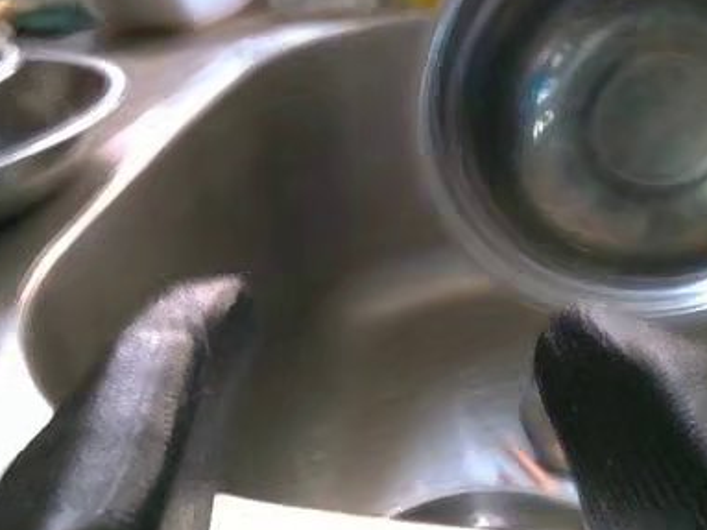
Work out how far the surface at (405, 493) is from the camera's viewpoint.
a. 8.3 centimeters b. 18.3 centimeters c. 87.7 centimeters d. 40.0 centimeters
d. 40.0 centimeters
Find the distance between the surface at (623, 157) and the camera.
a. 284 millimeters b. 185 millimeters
a. 284 millimeters
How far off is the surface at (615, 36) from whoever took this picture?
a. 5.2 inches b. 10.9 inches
b. 10.9 inches
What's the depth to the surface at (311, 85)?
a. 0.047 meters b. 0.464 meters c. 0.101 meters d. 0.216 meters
b. 0.464 meters
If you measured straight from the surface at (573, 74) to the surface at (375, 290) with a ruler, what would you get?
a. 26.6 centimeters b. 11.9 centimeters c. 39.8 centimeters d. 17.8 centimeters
a. 26.6 centimeters
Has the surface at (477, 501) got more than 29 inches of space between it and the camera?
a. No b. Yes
a. No
